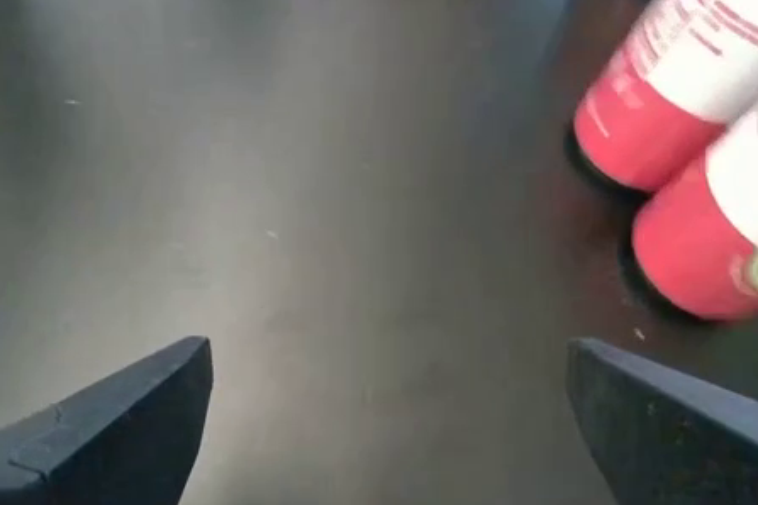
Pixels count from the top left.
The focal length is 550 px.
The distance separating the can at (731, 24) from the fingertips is 17.5 centimeters.
